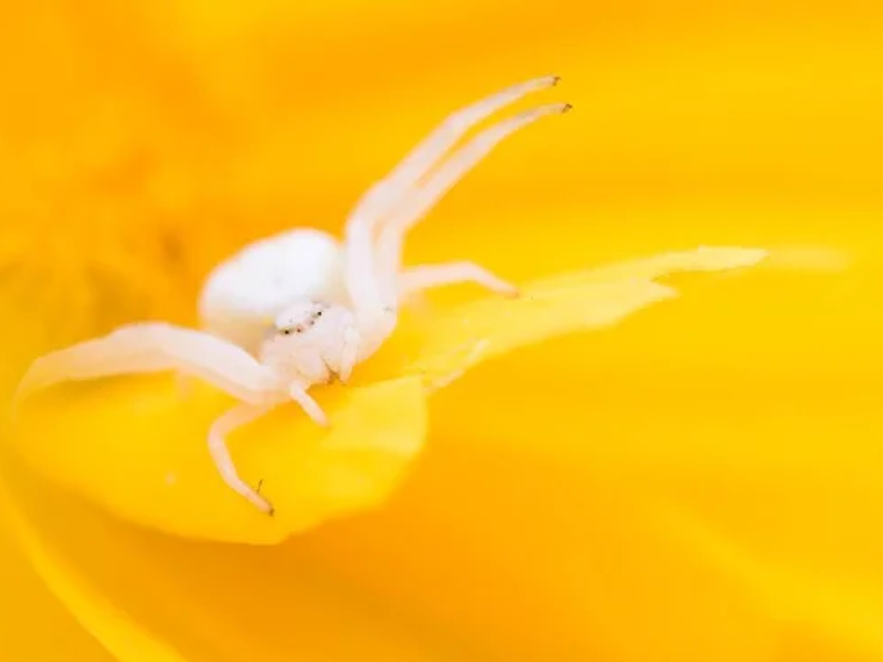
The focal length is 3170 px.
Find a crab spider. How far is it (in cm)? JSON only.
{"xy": [307, 293], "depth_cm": 8.8}
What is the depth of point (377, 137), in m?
0.096
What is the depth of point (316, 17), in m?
0.096
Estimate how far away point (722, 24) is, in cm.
9.2
